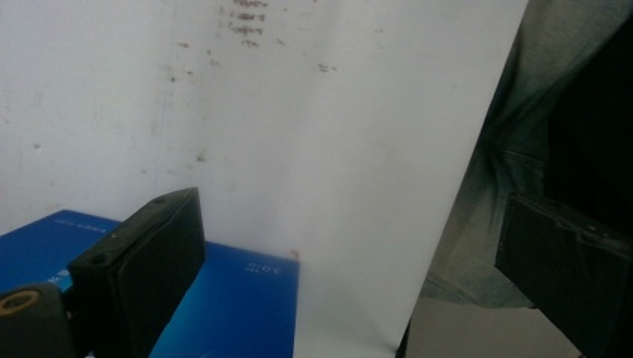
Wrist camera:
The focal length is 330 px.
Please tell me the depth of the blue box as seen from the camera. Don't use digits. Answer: Ten inches.
